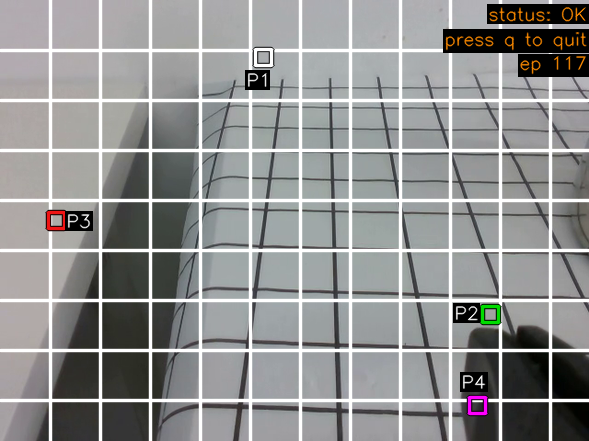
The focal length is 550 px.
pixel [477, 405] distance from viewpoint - 10.3 cm
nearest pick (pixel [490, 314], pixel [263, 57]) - pixel [490, 314]
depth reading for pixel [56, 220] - 37.8 cm
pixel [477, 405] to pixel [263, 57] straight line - 49.1 cm
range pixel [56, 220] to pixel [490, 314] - 28.4 cm
